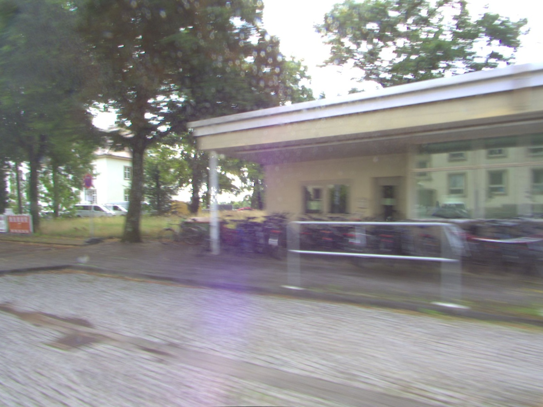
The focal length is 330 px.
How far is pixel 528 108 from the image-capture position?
253 inches

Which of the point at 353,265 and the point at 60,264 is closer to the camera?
the point at 353,265

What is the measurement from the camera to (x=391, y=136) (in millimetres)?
8038

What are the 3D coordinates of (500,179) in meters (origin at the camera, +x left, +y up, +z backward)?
(-7.82, 0.77, -11.95)

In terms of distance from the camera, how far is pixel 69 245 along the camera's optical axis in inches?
521

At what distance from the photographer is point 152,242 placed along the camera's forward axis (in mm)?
12911

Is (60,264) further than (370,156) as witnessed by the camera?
No

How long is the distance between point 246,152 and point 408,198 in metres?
5.42

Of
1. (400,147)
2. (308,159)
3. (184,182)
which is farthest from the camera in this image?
(184,182)

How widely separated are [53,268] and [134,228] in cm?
462

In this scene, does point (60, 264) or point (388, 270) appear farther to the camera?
point (60, 264)

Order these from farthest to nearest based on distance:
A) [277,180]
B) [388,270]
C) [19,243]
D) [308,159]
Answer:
[19,243]
[277,180]
[308,159]
[388,270]

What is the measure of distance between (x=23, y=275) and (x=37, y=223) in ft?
40.8

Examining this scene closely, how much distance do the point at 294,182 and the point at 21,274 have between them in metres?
8.99

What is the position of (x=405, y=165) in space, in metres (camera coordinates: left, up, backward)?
(-4.32, 1.18, -11.08)

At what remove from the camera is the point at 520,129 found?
8004 millimetres

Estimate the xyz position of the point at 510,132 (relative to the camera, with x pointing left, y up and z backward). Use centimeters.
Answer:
(-563, 162, -827)

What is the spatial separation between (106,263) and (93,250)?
2896 millimetres

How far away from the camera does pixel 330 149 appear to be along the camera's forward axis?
10227 millimetres

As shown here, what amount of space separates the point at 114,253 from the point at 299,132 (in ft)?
22.2

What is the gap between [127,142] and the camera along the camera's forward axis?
12.6 m

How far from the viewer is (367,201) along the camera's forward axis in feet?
37.9

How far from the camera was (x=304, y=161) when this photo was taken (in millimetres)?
12636
